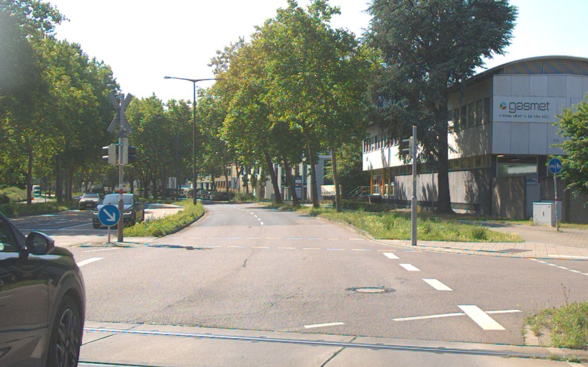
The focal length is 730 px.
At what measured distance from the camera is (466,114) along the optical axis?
43.6 metres

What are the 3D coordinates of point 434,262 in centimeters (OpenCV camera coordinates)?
(305, 163, 1563)

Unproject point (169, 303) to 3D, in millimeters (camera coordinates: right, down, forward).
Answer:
(-1654, 1527, 9851)

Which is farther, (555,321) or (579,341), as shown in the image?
(555,321)

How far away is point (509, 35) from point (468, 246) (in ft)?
85.1

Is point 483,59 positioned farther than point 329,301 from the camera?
Yes

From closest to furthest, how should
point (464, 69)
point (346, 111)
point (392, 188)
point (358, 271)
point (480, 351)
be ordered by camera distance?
point (480, 351)
point (358, 271)
point (346, 111)
point (464, 69)
point (392, 188)

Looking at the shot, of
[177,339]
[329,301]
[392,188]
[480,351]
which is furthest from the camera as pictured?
[392,188]

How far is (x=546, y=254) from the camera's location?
59.0 ft

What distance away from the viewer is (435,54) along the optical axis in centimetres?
4454

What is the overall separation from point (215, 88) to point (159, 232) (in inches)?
2115

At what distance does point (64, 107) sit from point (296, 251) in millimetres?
40800

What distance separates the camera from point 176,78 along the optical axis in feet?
215

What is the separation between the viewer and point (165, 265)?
47.4ft

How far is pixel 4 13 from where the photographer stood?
4391cm

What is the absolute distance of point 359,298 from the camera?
33.6 feet

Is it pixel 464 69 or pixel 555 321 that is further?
pixel 464 69

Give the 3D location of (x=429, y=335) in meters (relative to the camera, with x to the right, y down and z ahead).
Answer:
(1.49, 1.59, 7.92)

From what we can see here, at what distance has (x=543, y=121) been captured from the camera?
4441 cm

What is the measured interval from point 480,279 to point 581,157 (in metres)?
23.3

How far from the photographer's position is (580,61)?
4505 cm

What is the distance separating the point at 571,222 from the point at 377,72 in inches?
687

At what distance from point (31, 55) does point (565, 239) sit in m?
31.9
